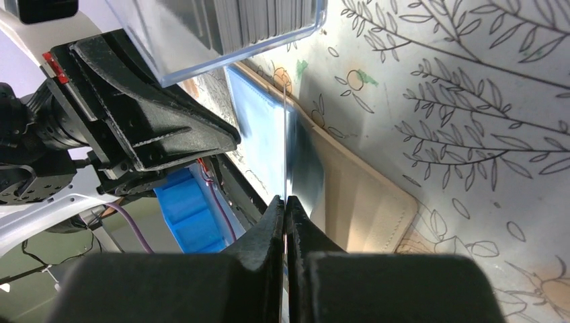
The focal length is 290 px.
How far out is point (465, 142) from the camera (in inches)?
3.22

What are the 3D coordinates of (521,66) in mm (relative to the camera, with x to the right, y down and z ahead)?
(51, -22, 63)

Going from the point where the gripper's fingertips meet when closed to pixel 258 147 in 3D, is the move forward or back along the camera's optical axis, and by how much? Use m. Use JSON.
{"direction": "forward", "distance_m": 0.069}

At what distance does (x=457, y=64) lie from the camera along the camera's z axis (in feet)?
0.244

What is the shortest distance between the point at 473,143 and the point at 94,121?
0.236m

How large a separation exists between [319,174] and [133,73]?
0.157 m

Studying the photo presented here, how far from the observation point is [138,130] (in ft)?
0.727

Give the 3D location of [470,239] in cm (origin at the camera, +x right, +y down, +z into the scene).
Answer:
(6.0, 2.5, 9.5)

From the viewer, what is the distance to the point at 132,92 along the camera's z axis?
0.649ft

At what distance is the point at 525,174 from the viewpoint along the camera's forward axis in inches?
2.81

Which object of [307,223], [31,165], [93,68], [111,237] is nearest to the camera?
[307,223]

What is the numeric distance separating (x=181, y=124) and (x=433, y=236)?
0.178 metres

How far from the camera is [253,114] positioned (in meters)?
0.195

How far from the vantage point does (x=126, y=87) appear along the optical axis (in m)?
0.197

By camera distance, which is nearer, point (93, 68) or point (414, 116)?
point (414, 116)

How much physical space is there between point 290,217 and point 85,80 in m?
0.180

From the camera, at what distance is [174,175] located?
33.69 inches

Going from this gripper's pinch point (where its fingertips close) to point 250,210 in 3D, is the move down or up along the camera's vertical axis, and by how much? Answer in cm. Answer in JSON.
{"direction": "down", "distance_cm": 3.9}

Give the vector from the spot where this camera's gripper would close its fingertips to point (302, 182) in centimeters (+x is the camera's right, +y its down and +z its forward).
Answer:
(1.0, -0.7, 3.1)

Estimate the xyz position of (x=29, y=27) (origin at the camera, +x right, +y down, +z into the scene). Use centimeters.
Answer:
(-16.5, -8.7, 18.4)

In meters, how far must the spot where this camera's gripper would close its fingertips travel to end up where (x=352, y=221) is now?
0.037

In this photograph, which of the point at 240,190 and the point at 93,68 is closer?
the point at 93,68

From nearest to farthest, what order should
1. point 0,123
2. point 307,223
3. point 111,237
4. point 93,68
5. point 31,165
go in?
point 307,223 → point 93,68 → point 0,123 → point 31,165 → point 111,237

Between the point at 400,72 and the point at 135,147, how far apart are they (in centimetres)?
20.1

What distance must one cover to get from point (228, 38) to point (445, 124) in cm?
7.4

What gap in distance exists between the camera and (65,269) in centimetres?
71.4

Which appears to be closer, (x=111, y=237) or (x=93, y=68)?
(x=93, y=68)
